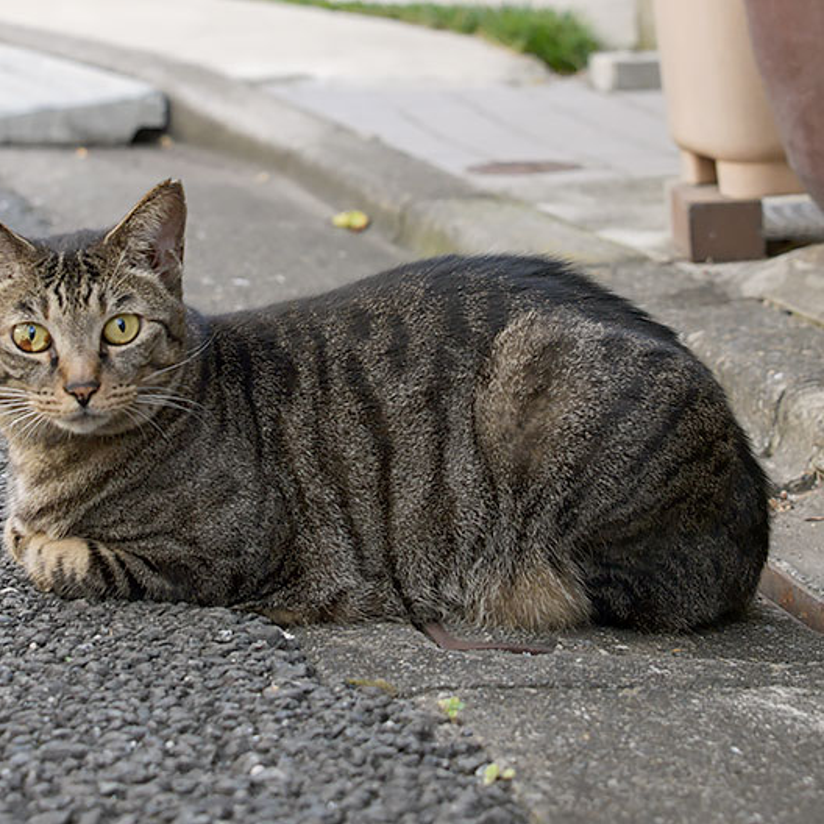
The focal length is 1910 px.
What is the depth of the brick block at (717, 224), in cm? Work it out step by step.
Opposite edges: (671, 224), (763, 224)
Physical size ≈ 17.9 cm
Apparent size = 763 − 671 = 92 px
Depth = focal length × physical size ÷ apparent size = 1910 × 17.9 ÷ 92 = 371.6 cm
